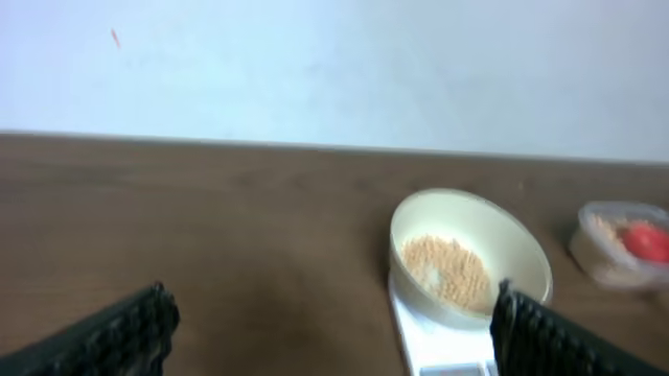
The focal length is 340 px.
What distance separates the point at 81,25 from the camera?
0.44 metres

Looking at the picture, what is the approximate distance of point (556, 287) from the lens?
0.46 metres

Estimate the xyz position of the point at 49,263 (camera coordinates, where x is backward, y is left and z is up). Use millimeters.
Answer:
(-376, 323, -85)

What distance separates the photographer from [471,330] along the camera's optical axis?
32.0 cm

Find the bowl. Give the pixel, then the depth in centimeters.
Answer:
(471,256), 42.3 centimeters

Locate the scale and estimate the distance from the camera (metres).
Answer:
(439, 345), 0.351 metres

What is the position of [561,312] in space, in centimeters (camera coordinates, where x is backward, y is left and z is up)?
(-43.3, -28.9, -16.1)

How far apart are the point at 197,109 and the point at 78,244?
254 mm

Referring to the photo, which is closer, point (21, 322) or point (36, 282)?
point (21, 322)

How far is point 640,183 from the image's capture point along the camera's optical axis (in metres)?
0.71

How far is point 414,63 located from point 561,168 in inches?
16.32

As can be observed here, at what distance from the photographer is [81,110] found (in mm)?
517

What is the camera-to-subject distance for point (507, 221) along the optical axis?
1.297ft

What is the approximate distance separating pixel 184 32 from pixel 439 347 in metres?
0.51

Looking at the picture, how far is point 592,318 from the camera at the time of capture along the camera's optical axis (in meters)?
0.43

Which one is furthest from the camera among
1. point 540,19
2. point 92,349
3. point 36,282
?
point 540,19

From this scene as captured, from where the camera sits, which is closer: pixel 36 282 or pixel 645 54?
pixel 36 282

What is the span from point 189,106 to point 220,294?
310 mm

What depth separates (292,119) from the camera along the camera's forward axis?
575mm
